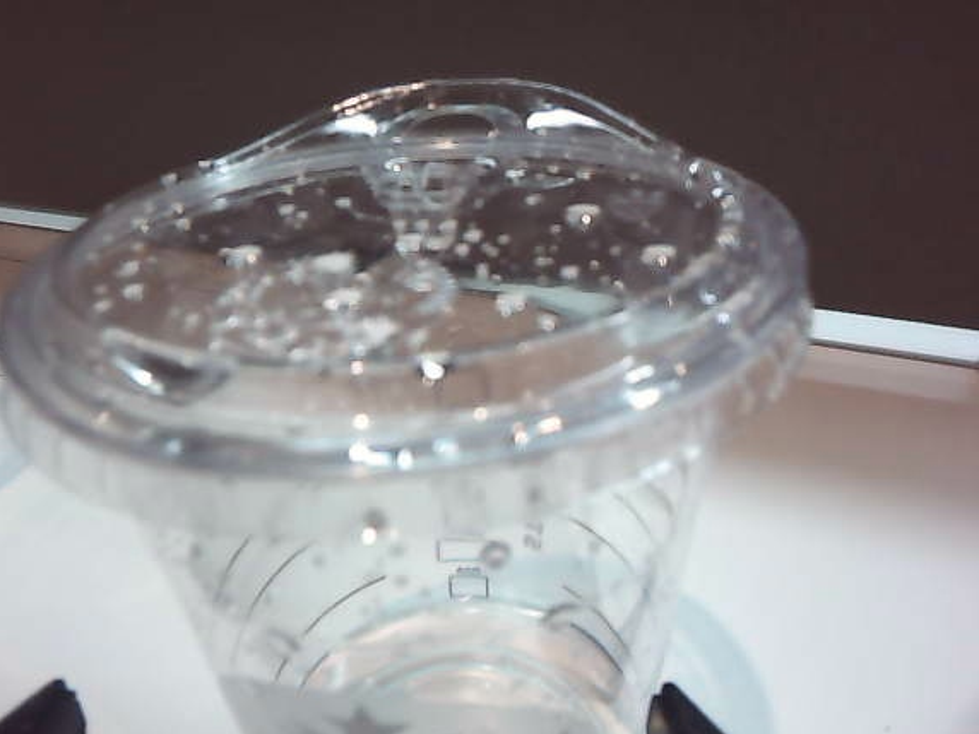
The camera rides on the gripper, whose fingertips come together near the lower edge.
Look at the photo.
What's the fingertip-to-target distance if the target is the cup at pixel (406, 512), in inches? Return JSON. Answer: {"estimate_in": 7.0}
